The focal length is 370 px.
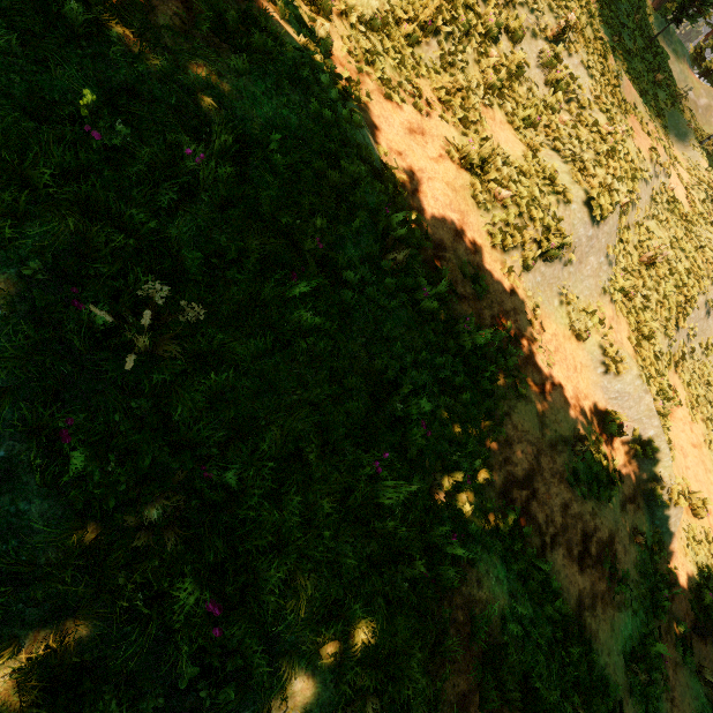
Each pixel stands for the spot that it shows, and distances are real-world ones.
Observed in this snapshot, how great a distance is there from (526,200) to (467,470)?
266 inches

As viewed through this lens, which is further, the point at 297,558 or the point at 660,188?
the point at 660,188

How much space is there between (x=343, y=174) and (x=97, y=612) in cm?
454

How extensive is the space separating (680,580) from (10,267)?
13430 millimetres

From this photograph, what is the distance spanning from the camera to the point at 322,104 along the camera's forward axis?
14.6 ft

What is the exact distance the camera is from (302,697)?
8.77 feet

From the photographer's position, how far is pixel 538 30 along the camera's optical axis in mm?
10633

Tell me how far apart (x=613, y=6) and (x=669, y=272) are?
15327 millimetres

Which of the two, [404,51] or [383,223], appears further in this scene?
[404,51]

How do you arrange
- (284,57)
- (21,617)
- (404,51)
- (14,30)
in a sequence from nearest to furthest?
(21,617)
(14,30)
(284,57)
(404,51)

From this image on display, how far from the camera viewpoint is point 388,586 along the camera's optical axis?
314 cm

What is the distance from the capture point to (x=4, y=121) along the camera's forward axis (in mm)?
2438

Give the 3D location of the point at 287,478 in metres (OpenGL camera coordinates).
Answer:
(-0.54, -0.97, -2.93)

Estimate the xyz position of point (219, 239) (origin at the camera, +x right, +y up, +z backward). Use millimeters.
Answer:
(-1093, 936, -2953)

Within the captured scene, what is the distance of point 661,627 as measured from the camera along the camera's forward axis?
7.83 m

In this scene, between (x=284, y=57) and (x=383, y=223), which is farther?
(x=383, y=223)

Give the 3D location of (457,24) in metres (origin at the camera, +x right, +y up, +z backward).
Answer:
(2.38, 7.82, -8.71)

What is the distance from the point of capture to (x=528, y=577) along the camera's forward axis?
513 cm

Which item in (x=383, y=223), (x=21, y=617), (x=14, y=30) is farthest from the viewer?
(x=383, y=223)

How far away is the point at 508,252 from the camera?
8086 mm

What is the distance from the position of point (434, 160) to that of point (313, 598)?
773cm

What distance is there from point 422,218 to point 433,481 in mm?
4516

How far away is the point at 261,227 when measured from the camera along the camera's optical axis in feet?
11.0
